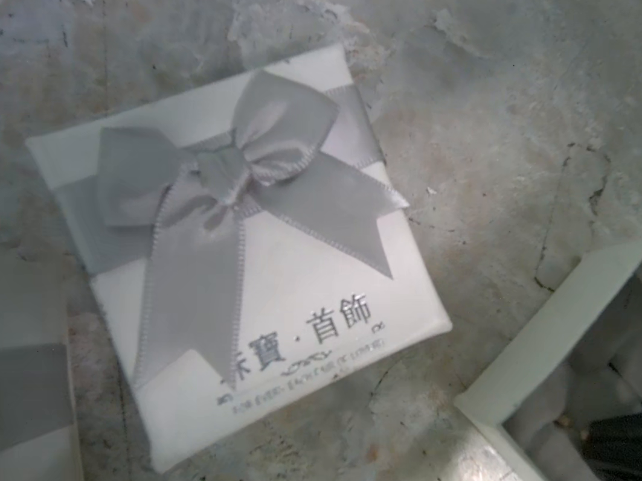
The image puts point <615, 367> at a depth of 11.5 cm.
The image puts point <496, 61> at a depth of 14.7 cm.
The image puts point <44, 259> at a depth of 13.6 cm.
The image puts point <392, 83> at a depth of 14.5 cm.
